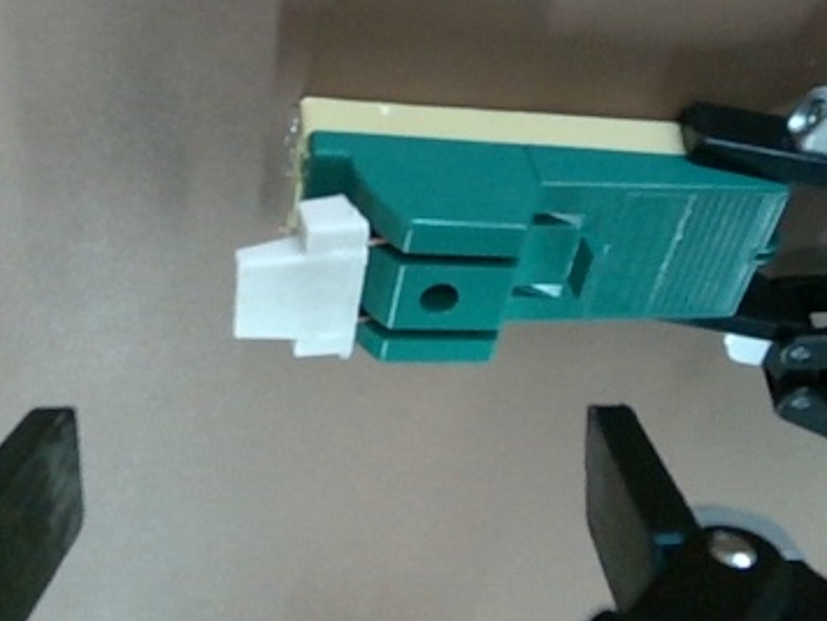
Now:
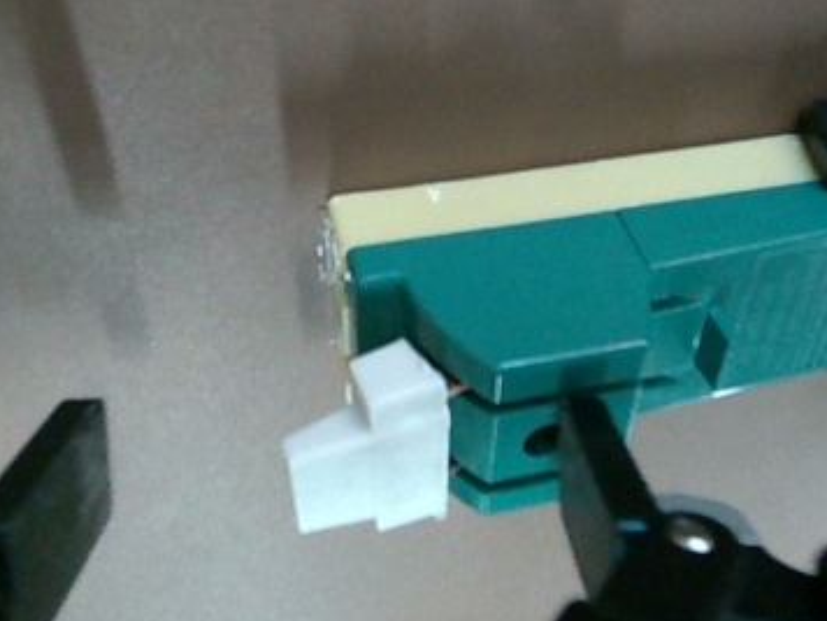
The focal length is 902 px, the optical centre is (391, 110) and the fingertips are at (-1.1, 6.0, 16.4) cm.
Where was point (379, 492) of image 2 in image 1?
[302, 314]
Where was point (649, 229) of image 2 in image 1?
[546, 159]
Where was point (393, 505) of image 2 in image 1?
[311, 332]
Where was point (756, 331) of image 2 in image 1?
[619, 265]
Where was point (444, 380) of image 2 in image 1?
[369, 229]
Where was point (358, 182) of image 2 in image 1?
[328, 90]
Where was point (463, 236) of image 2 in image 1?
[401, 138]
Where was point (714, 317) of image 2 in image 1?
[587, 241]
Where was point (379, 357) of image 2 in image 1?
[322, 202]
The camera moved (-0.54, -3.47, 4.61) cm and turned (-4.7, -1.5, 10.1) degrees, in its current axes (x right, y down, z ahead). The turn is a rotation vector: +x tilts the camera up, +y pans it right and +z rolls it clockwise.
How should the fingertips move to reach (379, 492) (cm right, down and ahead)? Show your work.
Same point in image 1: (302, 314)
Lens distortion: small
With the camera's turn undone = (302, 314) rotated by (4.7, 1.5, -10.1) degrees = (357, 248)
Disparity in y = 248 - 492 = -244 px
Pixels from centre = 248 - 110 = 138 px
Depth = (focal length × move down - pixels from centre × move ahead) / disparity = (902 × (-3.47) - 138 × 4.61) / (-244) = (-3129.94 - 636.18) / (-244) = -3766.12 / (-244) = 15.4 cm
Right of the camera = (x - centre x) × depth / focal length = (379 - 391) × 15.4 / 902 = -0.2 cm
Down from the camera = (y - centre y) × depth / focal length = (492 - 110) × 15.4 / 902 = 6.5 cm
Offset = (right, down, depth) - fingertips = (-0.2, 6.5, 15.4) - (-1.1, 6.0, 16.4) = (0.9, 0.5, -1.0) cm
If I closed now, would that point be between the fingertips? yes
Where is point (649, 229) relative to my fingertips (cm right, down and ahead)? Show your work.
Same point in image 1: (546, 159)
Lens distortion: small
With the camera's turn undone = (546, 159) rotated by (4.7, 1.5, -10.1) degrees = (570, 55)
Disparity in y = 55 - 229 = -174 px
Pixels from centre = 55 - 110 = -55 px
Depth = (focal length × move down - pixels from centre × move ahead) / disparity = (902 × (-3.47) - (-55) × 4.61) / (-174) = (-3129.94 - (-253.55)) / (-174) = -2876.39 / (-174) = 16.5 cm
Right of the camera = (x - centre x) × depth / focal length = (649 - 391) × 16.5 / 902 = 4.7 cm
Down from the camera = (y - centre y) × depth / focal length = (229 - 110) × 16.5 / 902 = 2.2 cm
Offset = (right, down, depth) - fingertips = (4.7, 2.2, 16.5) - (-1.1, 6.0, 16.4) = (5.8, -3.8, 0.1) cm
If I closed now, would that point be between the fingertips? no
